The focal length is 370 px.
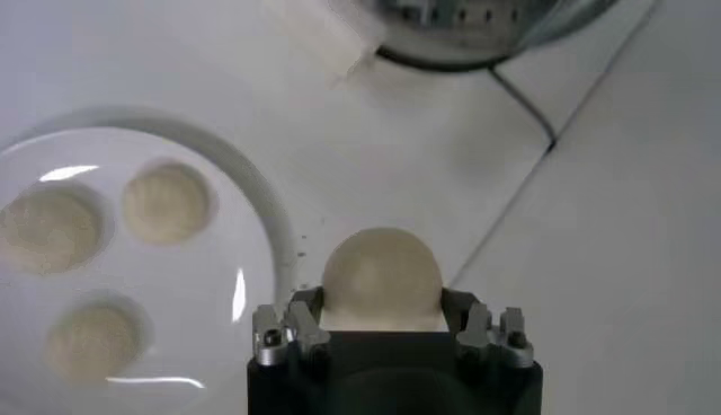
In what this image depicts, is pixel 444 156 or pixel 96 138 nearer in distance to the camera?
pixel 96 138

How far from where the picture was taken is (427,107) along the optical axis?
1.576 feet

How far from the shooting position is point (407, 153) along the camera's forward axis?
1.593 ft

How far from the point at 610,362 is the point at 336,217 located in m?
0.471

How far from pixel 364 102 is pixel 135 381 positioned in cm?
44.8

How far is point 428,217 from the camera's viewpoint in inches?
20.15

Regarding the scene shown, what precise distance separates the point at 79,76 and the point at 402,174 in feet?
1.231

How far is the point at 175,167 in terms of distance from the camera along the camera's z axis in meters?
0.411

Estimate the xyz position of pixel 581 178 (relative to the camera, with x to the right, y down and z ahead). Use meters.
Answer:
(0.292, -0.041, 0.492)

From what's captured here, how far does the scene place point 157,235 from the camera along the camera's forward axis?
0.427 m

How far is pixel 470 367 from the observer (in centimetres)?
14.6

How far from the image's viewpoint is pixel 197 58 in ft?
1.323

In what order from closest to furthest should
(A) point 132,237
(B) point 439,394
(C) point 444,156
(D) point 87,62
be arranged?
(B) point 439,394
(D) point 87,62
(A) point 132,237
(C) point 444,156

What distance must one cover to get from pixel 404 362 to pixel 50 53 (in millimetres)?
457

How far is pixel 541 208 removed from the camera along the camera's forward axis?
0.483 metres

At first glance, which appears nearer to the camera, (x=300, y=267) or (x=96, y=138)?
(x=96, y=138)

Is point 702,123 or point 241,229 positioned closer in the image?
point 241,229

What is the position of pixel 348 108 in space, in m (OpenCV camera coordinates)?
(-0.020, -0.123, 0.455)

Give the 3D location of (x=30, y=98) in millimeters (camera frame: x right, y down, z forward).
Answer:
(-341, -112, 374)

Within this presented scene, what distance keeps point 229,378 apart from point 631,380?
0.605 m

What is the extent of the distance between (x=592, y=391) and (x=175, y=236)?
2.077ft

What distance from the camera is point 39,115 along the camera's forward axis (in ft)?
1.240

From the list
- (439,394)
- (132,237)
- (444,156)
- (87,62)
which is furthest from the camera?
(444,156)
